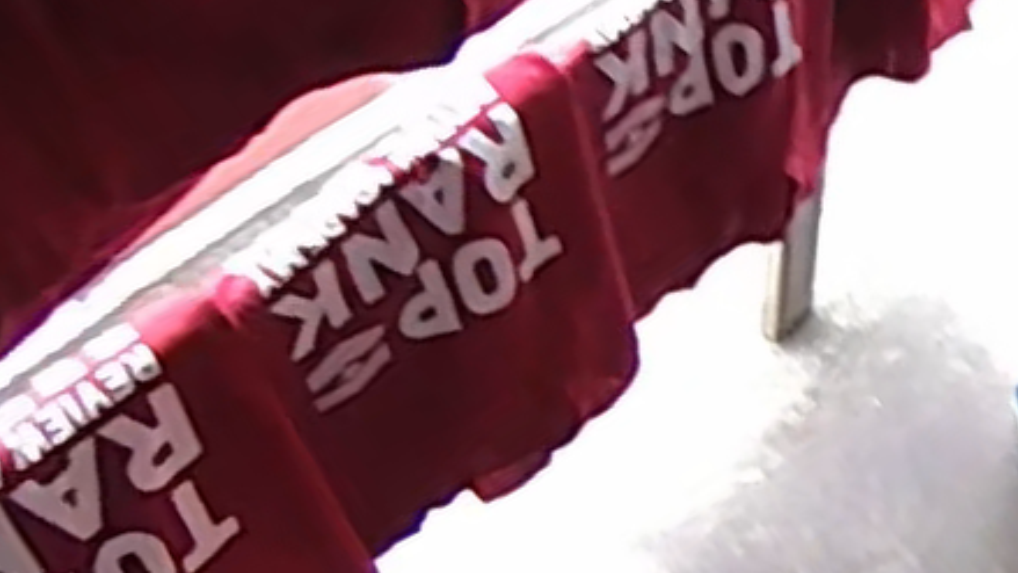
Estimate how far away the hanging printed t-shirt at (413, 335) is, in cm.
114.1
